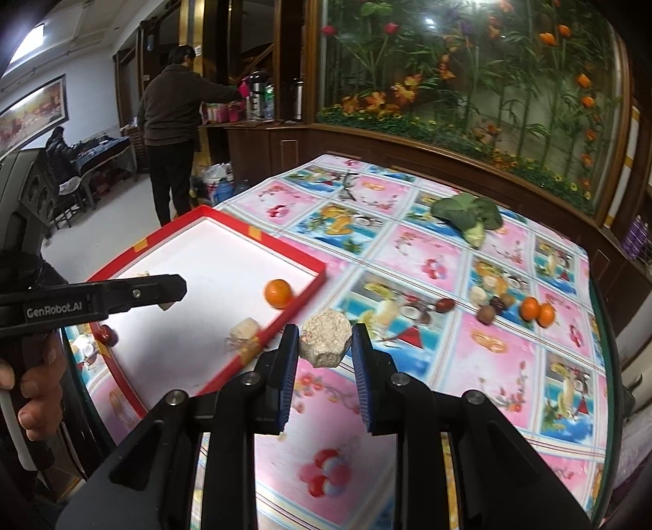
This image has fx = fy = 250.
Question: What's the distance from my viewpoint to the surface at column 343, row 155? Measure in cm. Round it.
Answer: Depth: 128 cm.

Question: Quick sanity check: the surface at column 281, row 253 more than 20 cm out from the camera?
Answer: yes

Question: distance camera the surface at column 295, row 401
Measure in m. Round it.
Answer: That's 0.19 m.

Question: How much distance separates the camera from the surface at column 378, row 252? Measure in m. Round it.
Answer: The camera is 0.35 m from the surface at column 378, row 252.

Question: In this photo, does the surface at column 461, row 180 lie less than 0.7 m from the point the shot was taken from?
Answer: no

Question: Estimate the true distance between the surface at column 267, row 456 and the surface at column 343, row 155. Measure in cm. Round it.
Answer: I get 137 cm.

